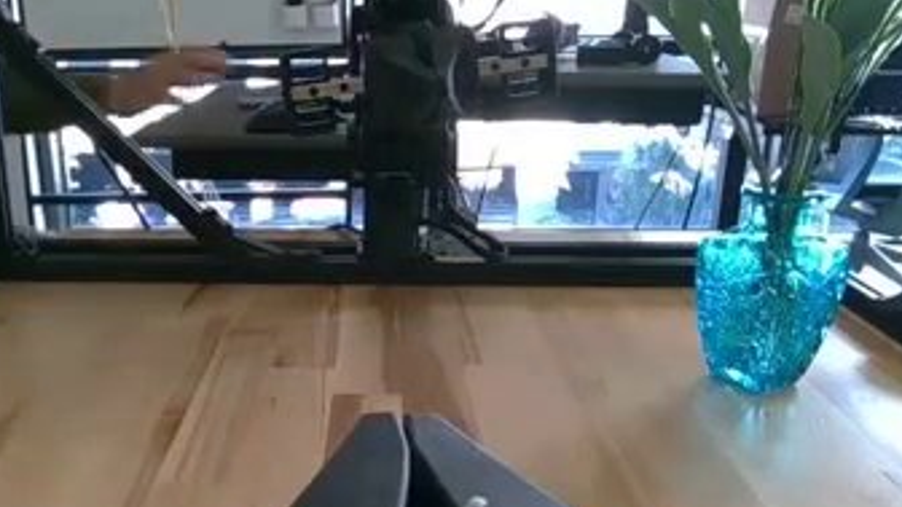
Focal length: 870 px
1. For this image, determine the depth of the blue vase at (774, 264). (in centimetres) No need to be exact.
In this image, the depth of the blue vase at (774, 264) is roughly 53 cm.
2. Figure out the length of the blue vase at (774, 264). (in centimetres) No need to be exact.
Based on the photo, the length of the blue vase at (774, 264) is estimated at 12 cm.
